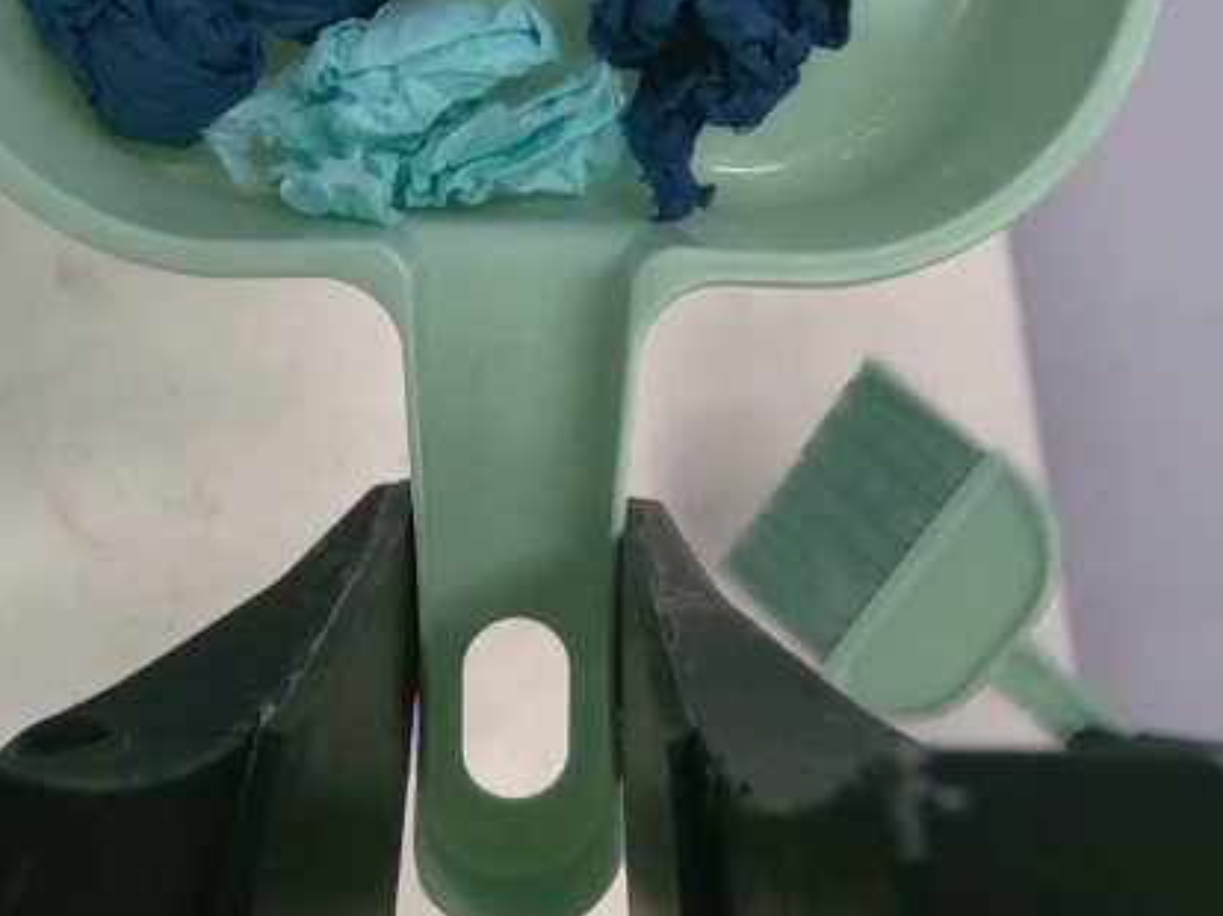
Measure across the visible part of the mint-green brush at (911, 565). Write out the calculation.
Real size ≈ 15.6 cm
Endpoints: (789, 473), (1123, 726)
Size in the image = √((1123 - 789)² + (726 - 473)²) = 419 px
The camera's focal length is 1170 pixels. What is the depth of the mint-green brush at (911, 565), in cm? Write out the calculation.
Distance from the camera = focal length × real size / size in the image = 1170 × 15.6 / 419 = 43.6 cm
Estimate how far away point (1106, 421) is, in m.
0.801
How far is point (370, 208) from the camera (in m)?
0.128
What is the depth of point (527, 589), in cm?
13.4
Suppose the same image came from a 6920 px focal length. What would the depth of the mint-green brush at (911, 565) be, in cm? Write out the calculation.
Distance from the camera = focal length × real size / size in the image = 6920 × 15.6 / 419 = 257.6 cm
